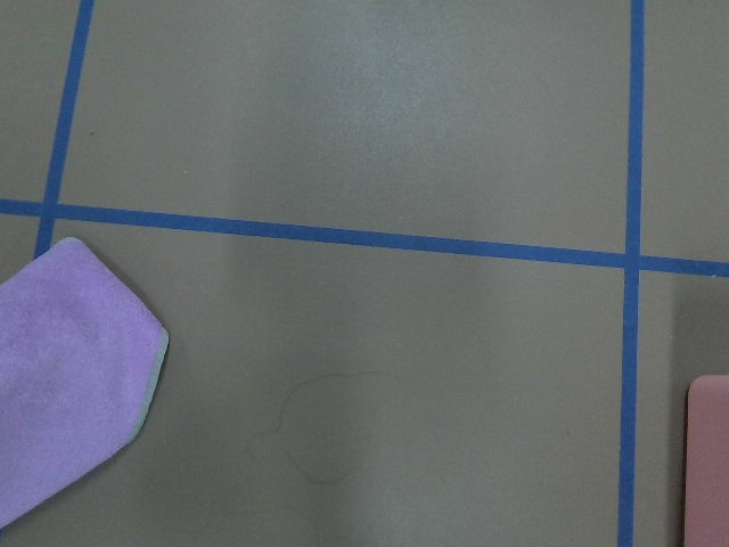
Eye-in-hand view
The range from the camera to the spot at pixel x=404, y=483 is 342mm.
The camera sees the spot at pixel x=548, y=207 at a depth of 366mm.
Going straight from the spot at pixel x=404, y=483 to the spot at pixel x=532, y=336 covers 129mm.
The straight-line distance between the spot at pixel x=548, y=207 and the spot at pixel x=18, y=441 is 369mm.
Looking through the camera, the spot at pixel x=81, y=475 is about 326mm away.
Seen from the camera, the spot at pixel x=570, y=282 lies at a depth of 360mm.
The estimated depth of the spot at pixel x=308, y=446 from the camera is 344mm.
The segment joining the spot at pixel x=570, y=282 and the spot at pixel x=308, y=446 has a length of 208mm.
